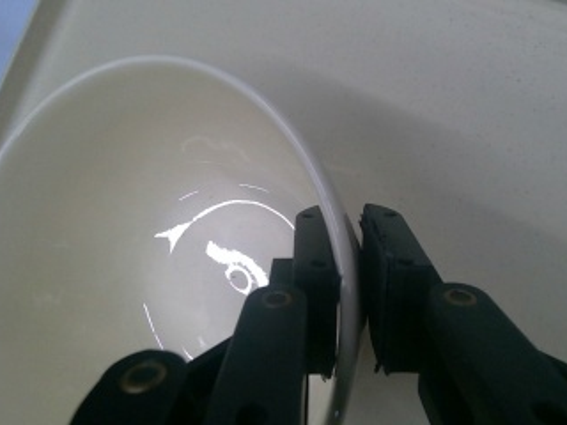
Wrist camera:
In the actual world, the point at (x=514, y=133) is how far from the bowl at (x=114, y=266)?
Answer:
0.142 meters
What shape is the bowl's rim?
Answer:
The rim is round.
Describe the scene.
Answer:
A black two-fingered gripper has its jaws on either side of the rim of a glossy, off-white bowl. The bowl rests on a plain, pale surface, with light reflecting inside it. A small bluish patch shows in the top left corner.
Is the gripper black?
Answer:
Yes, the gripper's fingers are black.
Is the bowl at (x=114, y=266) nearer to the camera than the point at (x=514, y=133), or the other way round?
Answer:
the point at (x=514, y=133)
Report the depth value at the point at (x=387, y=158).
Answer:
0.130 meters
